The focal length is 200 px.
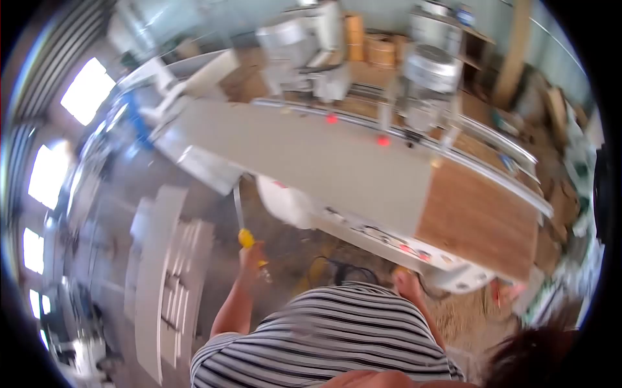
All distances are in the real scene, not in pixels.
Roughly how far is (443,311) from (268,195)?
54.83 inches

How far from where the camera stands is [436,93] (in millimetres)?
376

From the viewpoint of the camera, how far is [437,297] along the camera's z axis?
1.02m

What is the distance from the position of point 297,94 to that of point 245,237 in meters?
0.58

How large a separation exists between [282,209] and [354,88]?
0.71 m

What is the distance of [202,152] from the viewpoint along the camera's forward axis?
1206 millimetres

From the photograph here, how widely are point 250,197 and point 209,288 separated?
2.763ft

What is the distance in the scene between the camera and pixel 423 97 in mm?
399

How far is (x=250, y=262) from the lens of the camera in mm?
518

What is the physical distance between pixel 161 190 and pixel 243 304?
4.284 ft

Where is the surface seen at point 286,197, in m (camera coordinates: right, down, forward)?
(-0.094, 0.017, 0.912)

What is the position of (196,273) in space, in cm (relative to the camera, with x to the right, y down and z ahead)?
(-78.1, 56.4, 117.3)

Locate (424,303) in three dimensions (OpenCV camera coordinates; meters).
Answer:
(0.819, 0.765, 1.049)

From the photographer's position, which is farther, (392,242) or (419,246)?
(392,242)

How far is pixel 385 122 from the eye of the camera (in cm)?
62.8

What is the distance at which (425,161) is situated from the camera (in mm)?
640

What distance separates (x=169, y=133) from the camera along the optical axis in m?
1.27

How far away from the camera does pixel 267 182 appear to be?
89.5cm

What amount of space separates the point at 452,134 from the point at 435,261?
0.50 m
